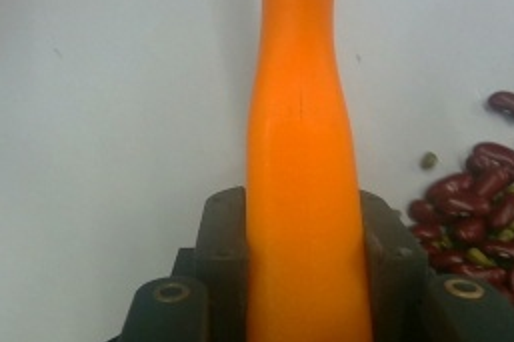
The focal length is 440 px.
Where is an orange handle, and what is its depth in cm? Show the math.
Location: (301, 239)
Edges: (247, 231), (363, 229)
Size in pixels = sqrt((363 - 247)^2 + (231 - 229)^2) = 116 px
Actual size ≈ 2.3 cm
Depth = focal length * actual size / size in pixels = 440 * 2.3 / 116 = 8.7 cm
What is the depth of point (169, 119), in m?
0.177
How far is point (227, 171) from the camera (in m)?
0.166
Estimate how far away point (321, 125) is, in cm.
9.2
